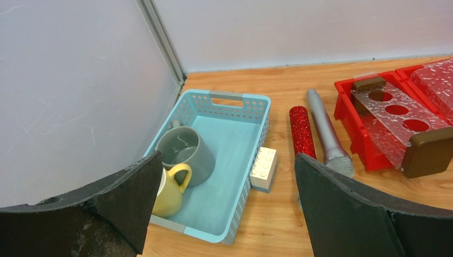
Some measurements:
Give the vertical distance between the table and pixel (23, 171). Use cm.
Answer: 20.1
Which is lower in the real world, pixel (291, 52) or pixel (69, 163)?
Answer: pixel (291, 52)
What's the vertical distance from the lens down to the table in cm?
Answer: 42.2
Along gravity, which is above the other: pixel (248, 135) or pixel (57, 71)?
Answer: pixel (57, 71)
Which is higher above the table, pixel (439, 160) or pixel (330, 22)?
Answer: pixel (330, 22)
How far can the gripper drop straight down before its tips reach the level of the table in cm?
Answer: 29.8
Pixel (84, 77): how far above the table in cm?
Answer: 21.7
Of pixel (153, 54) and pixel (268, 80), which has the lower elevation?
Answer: pixel (268, 80)
